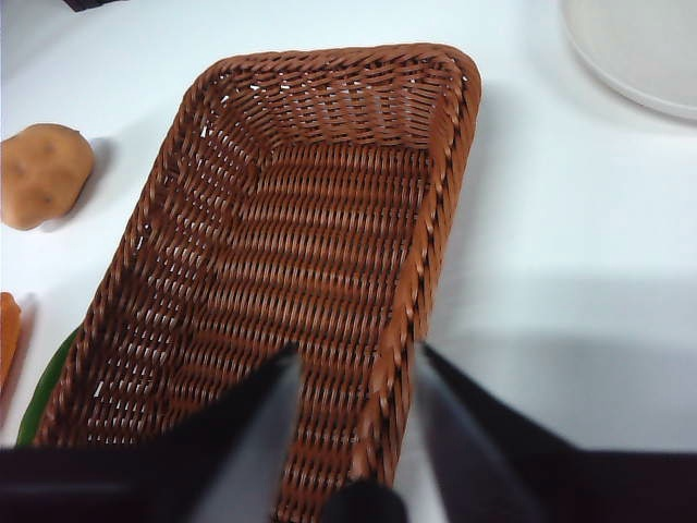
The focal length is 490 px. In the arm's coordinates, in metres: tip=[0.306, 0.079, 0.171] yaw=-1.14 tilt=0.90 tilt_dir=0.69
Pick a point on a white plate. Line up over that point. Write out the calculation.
White plate: pixel (644, 49)
Where the gripper would land: (442, 435)
Error right in the picture ≈ 0.143 m
Error up in the picture ≈ 0.216 m
Picture right, in the arm's axes = (cos(yaw), sin(yaw)) = (cos(-1.14), sin(-1.14)) = (0.418, -0.909)
Picture up, in the arm's axes = (-sin(yaw), cos(yaw)) = (0.909, 0.418)
Move = error right * picture right + error up * picture up = 0.143 * (0.418, -0.909) + 0.216 * (0.909, 0.418) = (0.256, -0.040) m
Goal = tip + move = (0.306, 0.079) + (0.256, -0.040) = (0.562, 0.039) m
Length of the move = sqrt(0.256^2 + (-0.040)^2) = 0.259 m
Lined up before moving (within 0.02 m)? 0.259 >= 0.02, so no
